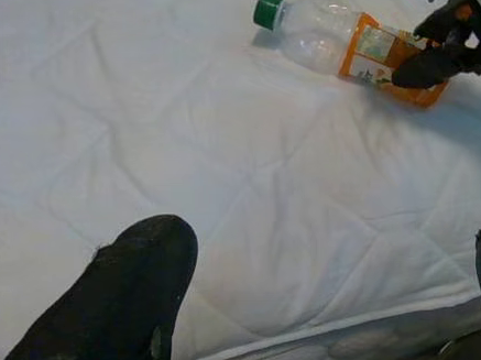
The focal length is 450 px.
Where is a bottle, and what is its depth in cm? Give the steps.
Location: (327, 37)
Edge pixels: (338, 74), (365, 14)
Size in the image = √((365 - 338)² + (74 - 14)²) = 66 px
Physical size ≈ 5.4 cm
Distance = focal length · physical size / size in the image = 450 · 5.4 / 66 = 36.8 cm
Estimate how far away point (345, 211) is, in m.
0.343
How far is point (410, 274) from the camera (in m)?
0.346
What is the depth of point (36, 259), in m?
0.303
